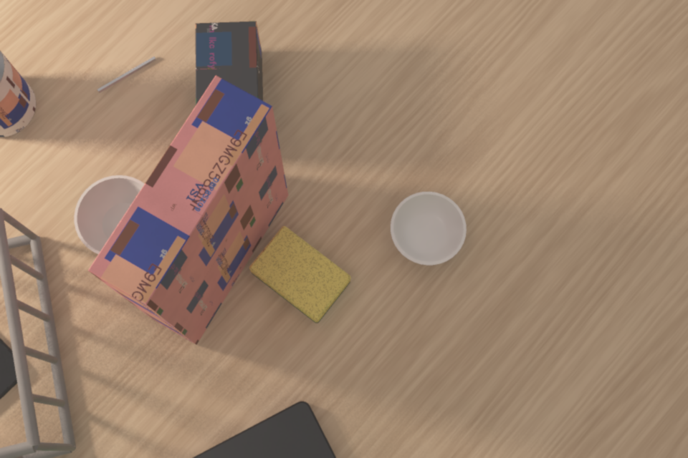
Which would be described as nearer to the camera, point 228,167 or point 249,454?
point 228,167

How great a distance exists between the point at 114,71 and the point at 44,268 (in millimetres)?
237

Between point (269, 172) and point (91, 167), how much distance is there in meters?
0.257

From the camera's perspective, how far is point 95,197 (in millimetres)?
984

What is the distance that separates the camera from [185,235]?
2.372ft

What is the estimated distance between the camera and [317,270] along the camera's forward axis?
963 mm

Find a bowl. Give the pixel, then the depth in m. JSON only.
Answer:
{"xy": [428, 228], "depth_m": 0.996}

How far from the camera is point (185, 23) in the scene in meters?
1.056

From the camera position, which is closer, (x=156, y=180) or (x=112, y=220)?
(x=156, y=180)

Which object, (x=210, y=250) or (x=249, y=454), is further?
(x=249, y=454)

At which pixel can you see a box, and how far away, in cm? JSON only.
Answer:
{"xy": [199, 212], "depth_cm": 72.8}

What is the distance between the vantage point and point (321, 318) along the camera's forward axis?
0.973m

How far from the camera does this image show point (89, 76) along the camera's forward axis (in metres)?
1.039

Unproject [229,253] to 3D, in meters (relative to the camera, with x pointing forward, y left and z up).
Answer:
(0.887, 0.110, -0.024)

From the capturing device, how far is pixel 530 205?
1008mm

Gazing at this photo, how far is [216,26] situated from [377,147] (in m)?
0.218

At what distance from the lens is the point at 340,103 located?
103.4 centimetres

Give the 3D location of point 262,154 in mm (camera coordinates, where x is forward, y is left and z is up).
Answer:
(804, 71, 65)

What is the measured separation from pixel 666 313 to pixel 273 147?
46.5 cm
